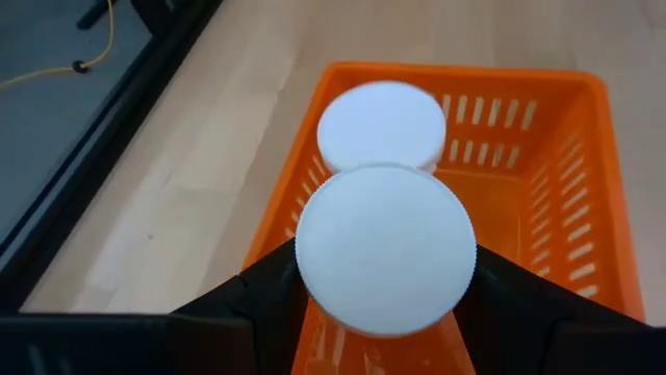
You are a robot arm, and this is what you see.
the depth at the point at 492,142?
Looking through the camera, the point at 492,142 is about 16.2 centimetres away.
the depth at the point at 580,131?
Looking through the camera, the point at 580,131 is about 13.0 centimetres away.
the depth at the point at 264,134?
Looking through the camera, the point at 264,134 is about 21.7 centimetres away.
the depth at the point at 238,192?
Looking through the camera, the point at 238,192 is about 19.6 centimetres away.
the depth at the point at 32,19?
Looking through the camera, the point at 32,19 is about 219.6 centimetres away.
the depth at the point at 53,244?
Looking through the camera, the point at 53,244 is about 19.1 centimetres away.
